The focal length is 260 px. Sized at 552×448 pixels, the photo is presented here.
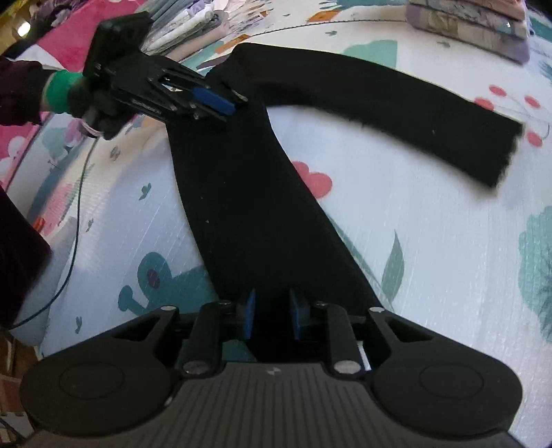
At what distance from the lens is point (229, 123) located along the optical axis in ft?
0.912

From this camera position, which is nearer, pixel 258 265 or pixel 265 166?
pixel 258 265

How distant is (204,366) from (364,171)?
183 mm

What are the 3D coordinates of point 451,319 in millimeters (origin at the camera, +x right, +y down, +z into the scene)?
(108, 53, 122)

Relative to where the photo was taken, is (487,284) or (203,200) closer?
(487,284)

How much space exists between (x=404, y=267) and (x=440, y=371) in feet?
0.365

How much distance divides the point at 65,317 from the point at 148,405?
0.366 meters

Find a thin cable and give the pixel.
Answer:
(78, 213)

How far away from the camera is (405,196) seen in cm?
17.0

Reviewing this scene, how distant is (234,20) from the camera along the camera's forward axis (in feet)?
2.073

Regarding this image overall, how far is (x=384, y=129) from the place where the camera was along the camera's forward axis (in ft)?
0.667

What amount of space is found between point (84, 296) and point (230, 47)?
0.568 meters

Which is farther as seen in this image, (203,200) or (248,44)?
(248,44)

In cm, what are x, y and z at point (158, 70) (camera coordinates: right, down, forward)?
(-14.2, -19.9, 24.4)

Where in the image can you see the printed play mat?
[431, 258]

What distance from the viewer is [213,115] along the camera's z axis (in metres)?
0.273

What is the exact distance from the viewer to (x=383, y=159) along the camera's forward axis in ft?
0.627

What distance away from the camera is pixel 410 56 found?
24.2 cm

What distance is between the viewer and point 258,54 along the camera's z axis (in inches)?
12.99
